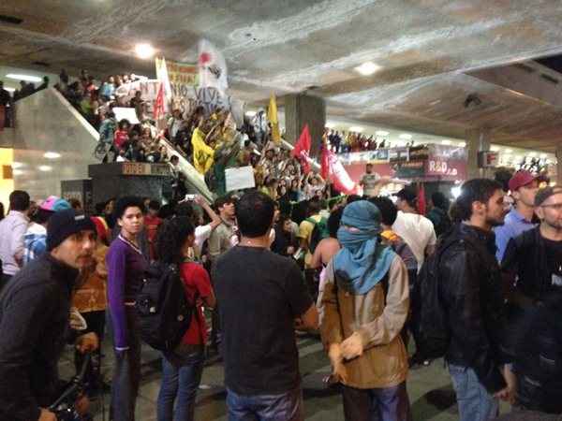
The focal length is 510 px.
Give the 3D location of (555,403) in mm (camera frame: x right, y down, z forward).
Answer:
(748, 526, 1396)

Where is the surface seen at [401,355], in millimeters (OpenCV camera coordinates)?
(695, 835, 2965)

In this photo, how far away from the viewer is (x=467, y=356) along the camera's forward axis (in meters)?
2.80

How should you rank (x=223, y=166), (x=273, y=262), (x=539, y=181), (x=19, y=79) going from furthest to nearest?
(x=19, y=79) → (x=223, y=166) → (x=539, y=181) → (x=273, y=262)

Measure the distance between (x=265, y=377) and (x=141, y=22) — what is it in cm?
1045

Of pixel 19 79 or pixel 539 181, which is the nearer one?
pixel 539 181

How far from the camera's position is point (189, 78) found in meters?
13.6

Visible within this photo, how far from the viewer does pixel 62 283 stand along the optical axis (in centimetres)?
223

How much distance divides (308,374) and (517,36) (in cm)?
1070

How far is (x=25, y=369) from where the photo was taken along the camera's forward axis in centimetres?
204

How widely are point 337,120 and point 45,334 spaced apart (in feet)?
68.3

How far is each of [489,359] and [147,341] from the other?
6.84ft

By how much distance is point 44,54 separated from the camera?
44.1 feet

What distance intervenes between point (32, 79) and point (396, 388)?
56.2 ft

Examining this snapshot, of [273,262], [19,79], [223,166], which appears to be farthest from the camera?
[19,79]

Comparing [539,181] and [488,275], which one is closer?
[488,275]

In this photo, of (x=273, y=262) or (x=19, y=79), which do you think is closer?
(x=273, y=262)

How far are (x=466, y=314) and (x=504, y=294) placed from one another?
50cm

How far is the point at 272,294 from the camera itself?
253 cm

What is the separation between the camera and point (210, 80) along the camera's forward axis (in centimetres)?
1272

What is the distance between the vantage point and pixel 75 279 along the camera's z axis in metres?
2.35

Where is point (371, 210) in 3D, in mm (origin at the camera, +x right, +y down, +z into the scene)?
(526, -3, 2986)

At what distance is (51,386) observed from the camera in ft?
7.39
